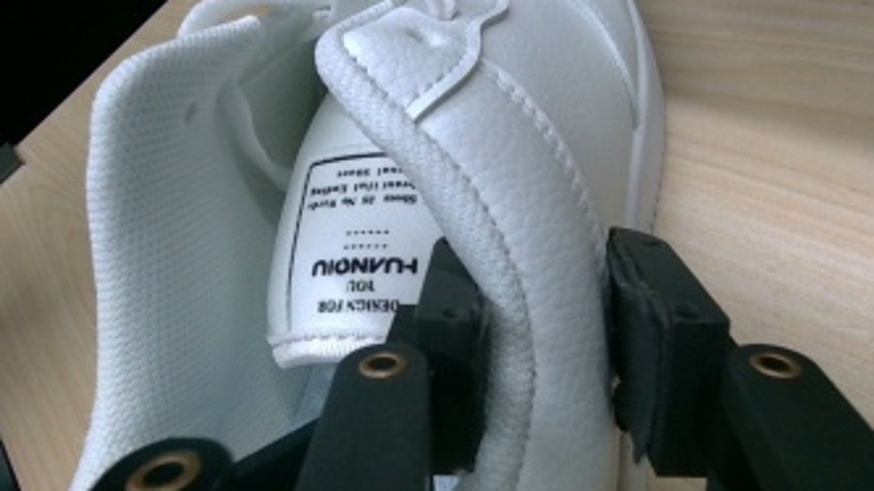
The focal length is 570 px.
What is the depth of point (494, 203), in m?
0.083
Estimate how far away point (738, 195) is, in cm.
16.4
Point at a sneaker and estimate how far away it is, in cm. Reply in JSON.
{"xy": [457, 150], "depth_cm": 8.4}
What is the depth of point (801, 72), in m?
0.177
